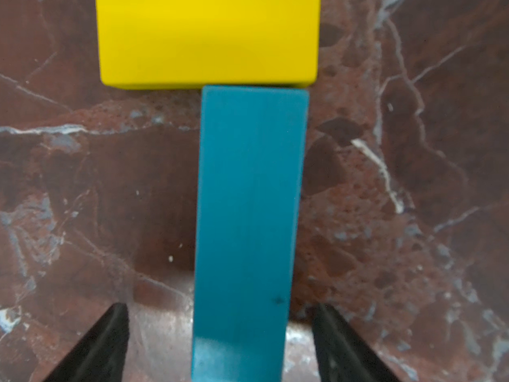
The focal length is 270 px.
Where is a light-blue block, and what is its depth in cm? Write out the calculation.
Position in the image: (253, 119)
Edges: (197, 236), (294, 243)
Span in the image = sqrt((294 - 197)^2 + (243 - 236)^2) = 97 px
True span ≈ 2.8 cm
Depth = focal length * true span / span in the image = 270 * 2.8 / 97 = 7.8 cm
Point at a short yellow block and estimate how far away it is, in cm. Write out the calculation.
Position in the image: (204, 21)
Edges: (97, 22), (318, 18)
Span in the image = sqrt((318 - 97)^2 + (22 - 18)^2) = 221 px
True span ≈ 6.0 cm
Depth = focal length * true span / span in the image = 270 * 6.0 / 221 = 7.3 cm
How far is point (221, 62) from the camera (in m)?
0.073
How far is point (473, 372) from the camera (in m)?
0.093
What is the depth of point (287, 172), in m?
0.076
